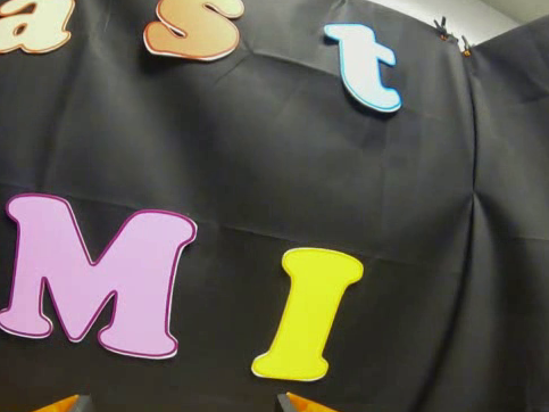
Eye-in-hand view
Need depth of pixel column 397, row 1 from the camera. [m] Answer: 0.908 metres
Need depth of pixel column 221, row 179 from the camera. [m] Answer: 0.619 metres
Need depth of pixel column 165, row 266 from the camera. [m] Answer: 0.575 metres
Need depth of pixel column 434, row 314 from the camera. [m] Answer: 0.717 metres
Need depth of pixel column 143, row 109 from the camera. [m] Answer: 0.608 metres
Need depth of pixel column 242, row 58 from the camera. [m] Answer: 0.678 metres
